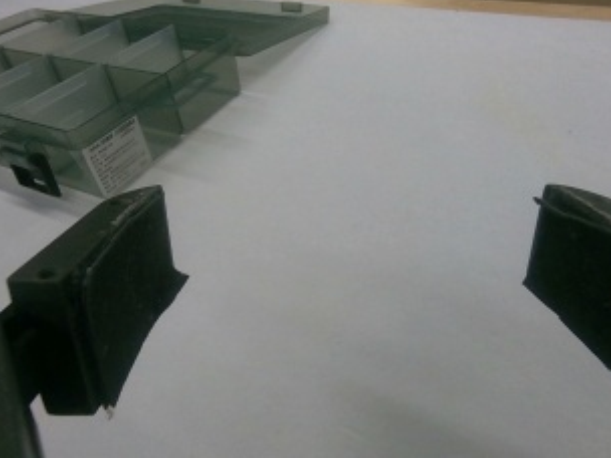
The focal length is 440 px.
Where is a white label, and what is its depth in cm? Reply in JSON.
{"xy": [117, 155], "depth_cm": 21.5}
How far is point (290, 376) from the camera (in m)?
0.15
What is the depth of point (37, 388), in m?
0.07
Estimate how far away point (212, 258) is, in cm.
19.0
